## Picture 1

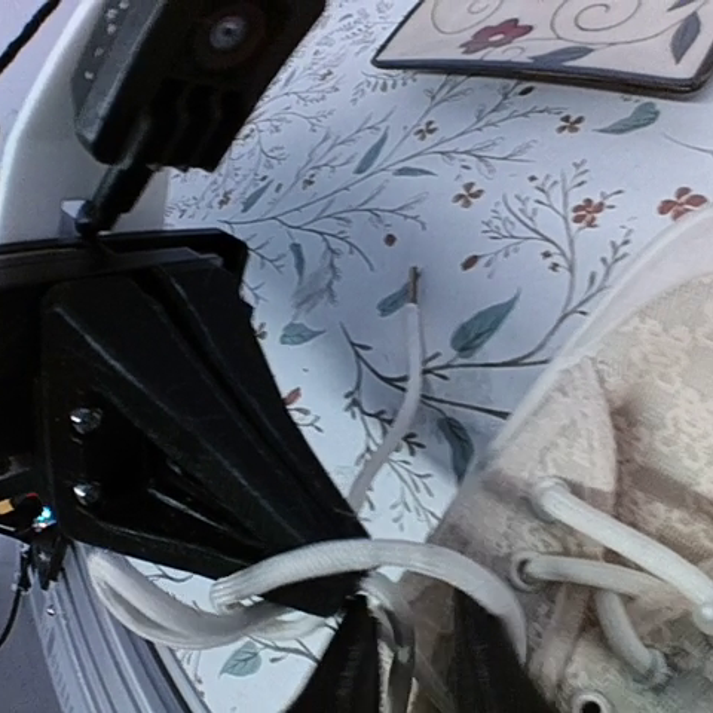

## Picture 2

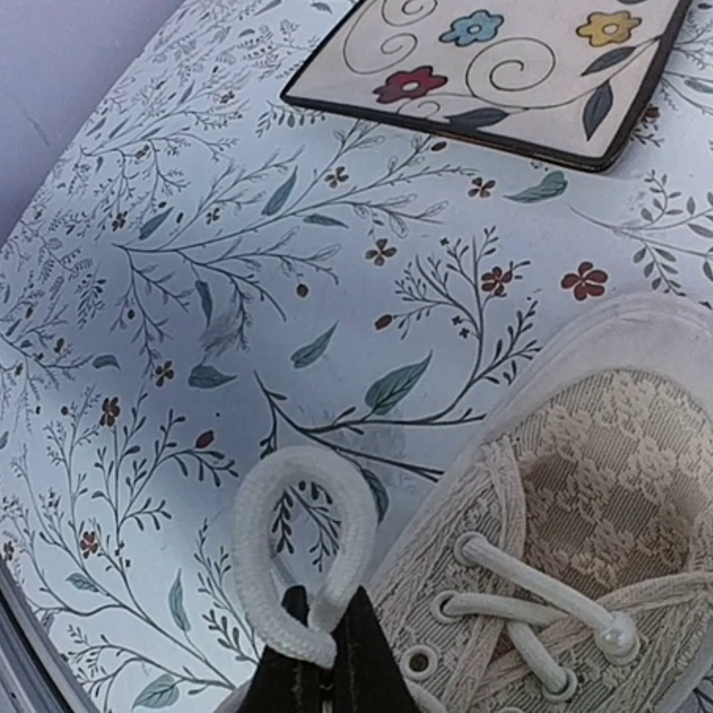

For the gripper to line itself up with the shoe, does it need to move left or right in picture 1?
right
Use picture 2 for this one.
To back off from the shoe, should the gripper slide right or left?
left
